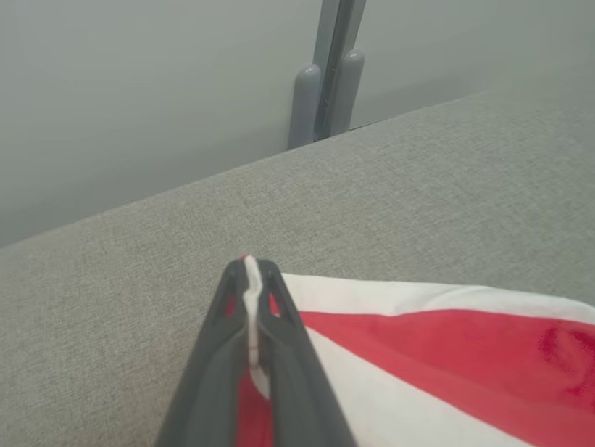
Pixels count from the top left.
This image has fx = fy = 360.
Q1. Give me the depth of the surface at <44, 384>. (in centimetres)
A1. about 14.2 centimetres

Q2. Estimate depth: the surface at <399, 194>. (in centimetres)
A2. about 23.1 centimetres

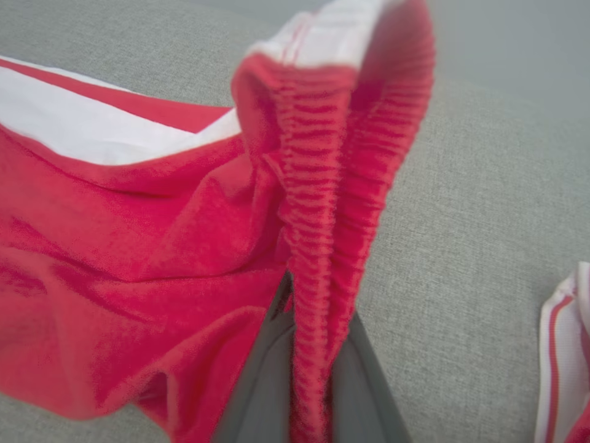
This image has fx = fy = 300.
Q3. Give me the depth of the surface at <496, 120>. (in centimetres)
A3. about 23.0 centimetres

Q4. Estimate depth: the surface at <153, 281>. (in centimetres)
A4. about 14.6 centimetres

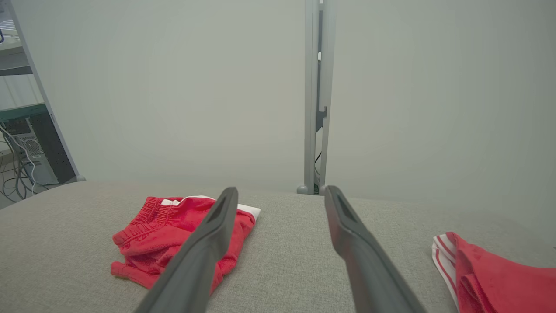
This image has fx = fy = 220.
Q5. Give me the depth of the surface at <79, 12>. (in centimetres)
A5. about 68.1 centimetres

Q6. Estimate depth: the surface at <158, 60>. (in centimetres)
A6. about 69.7 centimetres

